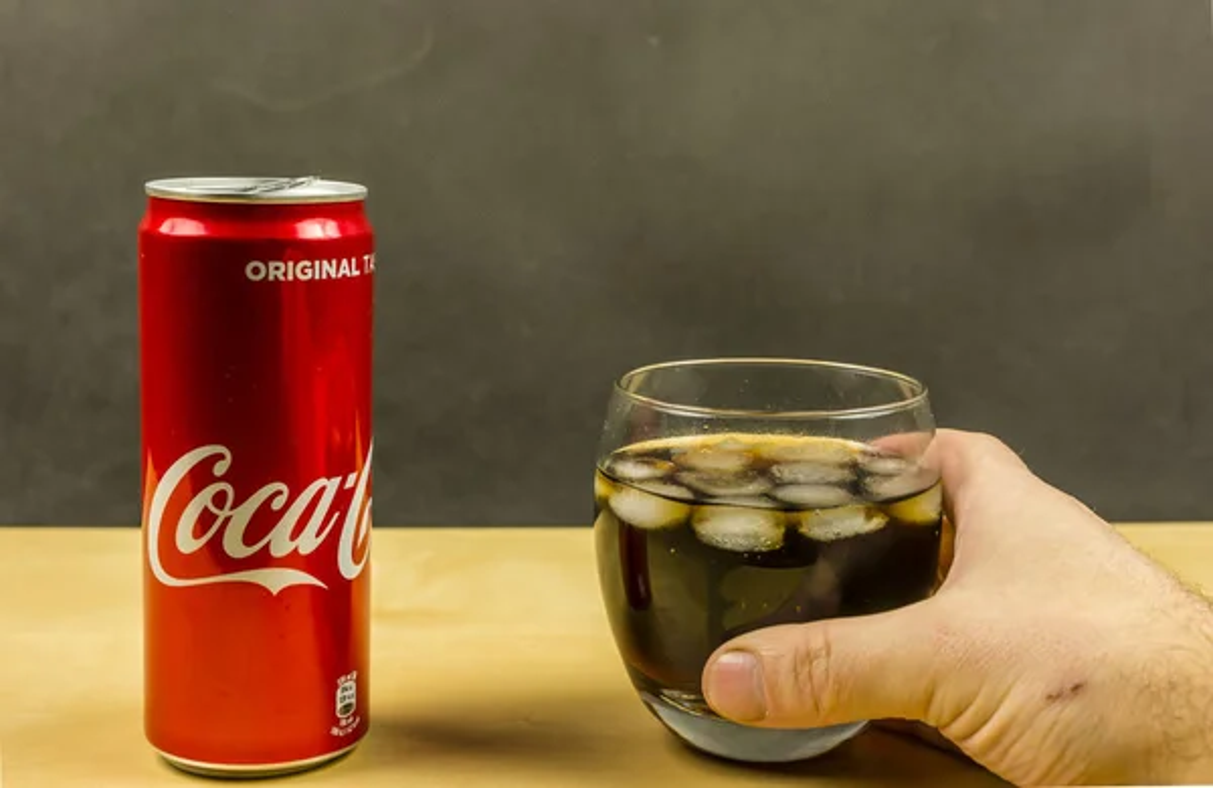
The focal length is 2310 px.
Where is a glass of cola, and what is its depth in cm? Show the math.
Pixel: (757, 520)
Edges: (639, 694), (866, 370)
Span in the image = sqrt((866 - 639)**2 + (694 - 370)**2) = 396 px
Physical span ~ 9.8 cm
Distance from the camera = focal length * physical span / span in the image = 2310 * 9.8 / 396 = 57.2 cm
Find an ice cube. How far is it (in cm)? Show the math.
Pixel: (809, 451)
Edges: (757, 449), (858, 451)
Span in the image = sqrt((858 - 757)**2 + (451 - 449)**2) = 101 px
Physical span ~ 2.5 cm
Distance from the camera = focal length * physical span / span in the image = 2310 * 2.5 / 101 = 57.2 cm
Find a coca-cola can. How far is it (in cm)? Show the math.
Pixel: (257, 469)
Edges: (253, 772), (257, 178)
Span in the image = sqrt((257 - 253)**2 + (772 - 178)**2) = 594 px
Physical span ~ 14.7 cm
Distance from the camera = focal length * physical span / span in the image = 2310 * 14.7 / 594 = 57.2 cm
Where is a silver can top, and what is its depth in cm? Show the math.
Pixel: (255, 190)
Edges: (144, 188), (364, 190)
Span in the image = sqrt((364 - 144)**2 + (190 - 188)**2) = 220 px
Physical span ~ 5.4 cm
Distance from the camera = focal length * physical span / span in the image = 2310 * 5.4 / 220 = 56.7 cm
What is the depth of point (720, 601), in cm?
56.4
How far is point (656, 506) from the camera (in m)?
0.570
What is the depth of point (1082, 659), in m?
0.567
